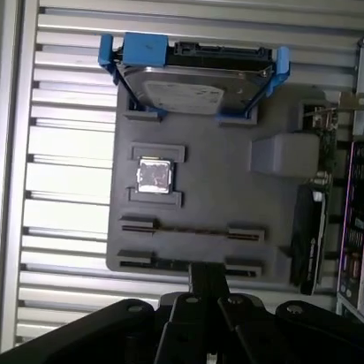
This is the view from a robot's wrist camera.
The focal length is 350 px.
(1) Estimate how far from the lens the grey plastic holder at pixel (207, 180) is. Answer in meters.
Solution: 0.359
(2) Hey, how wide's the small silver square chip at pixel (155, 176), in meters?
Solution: 0.035
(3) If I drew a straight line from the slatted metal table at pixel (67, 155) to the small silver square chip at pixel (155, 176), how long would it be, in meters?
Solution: 0.099
